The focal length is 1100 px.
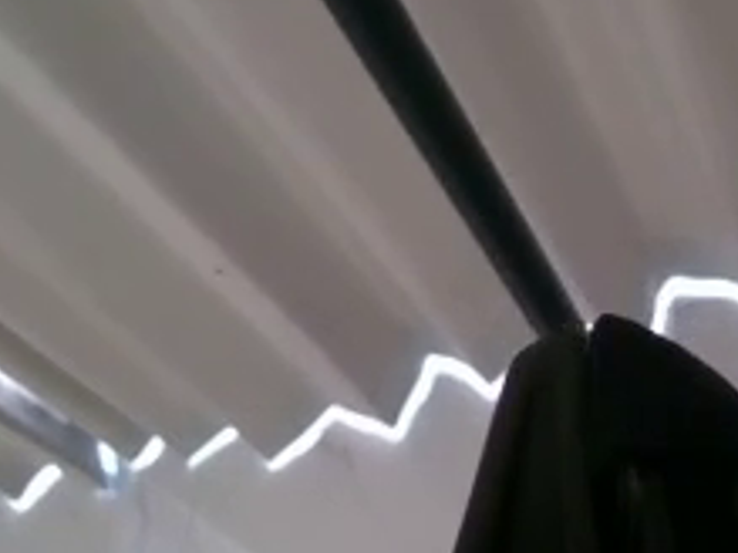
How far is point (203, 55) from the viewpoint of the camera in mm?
1115

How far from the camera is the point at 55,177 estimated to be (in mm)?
1244

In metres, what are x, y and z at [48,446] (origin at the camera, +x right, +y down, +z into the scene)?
(-0.476, 0.261, 1.704)

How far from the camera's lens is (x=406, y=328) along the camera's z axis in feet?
4.79

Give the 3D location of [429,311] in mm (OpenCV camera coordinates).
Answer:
(81, 48, 1417)

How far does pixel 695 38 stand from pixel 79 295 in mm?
800

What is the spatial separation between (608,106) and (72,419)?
0.94 m

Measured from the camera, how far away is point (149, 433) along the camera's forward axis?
1696 millimetres

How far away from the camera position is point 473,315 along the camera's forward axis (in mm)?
1424

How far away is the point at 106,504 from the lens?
175.2cm

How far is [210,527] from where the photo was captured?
1626mm

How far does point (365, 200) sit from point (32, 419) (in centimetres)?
70.3

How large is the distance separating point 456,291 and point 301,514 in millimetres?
419

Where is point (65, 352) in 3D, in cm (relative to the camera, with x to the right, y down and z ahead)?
(-39.9, 10.6, 152.3)

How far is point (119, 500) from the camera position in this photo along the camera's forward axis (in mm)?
1742

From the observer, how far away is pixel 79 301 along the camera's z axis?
1.43 metres
